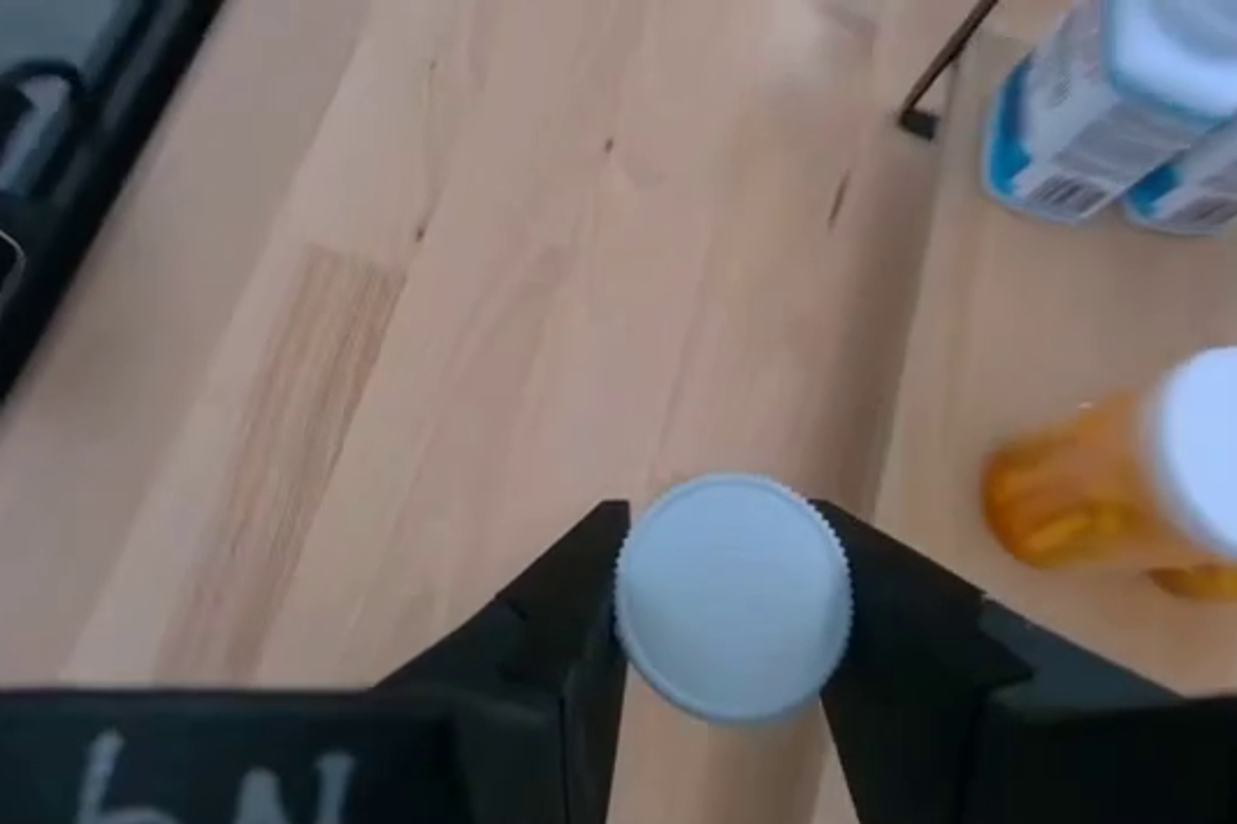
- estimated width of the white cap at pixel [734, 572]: 2.6 cm.
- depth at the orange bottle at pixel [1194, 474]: 14.6 cm.
